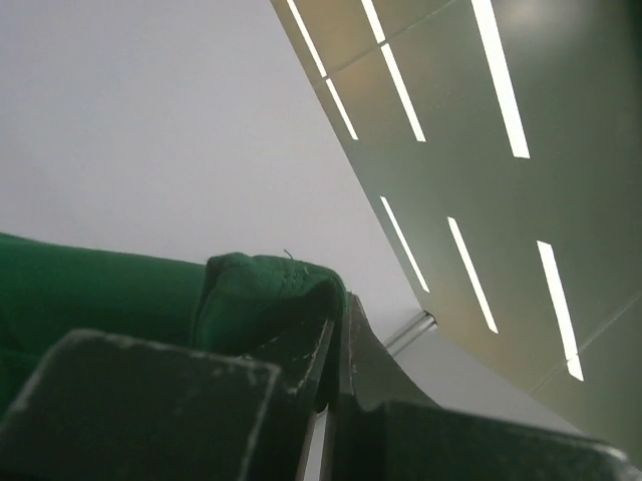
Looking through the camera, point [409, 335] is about 0.72 m away.
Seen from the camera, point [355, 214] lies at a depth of 0.66 m.
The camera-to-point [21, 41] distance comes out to 0.42 m.
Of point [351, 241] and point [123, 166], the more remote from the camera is point [351, 241].
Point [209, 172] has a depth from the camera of 0.54 m.
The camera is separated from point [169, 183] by 0.53 m.
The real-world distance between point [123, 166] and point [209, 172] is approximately 0.11 m.
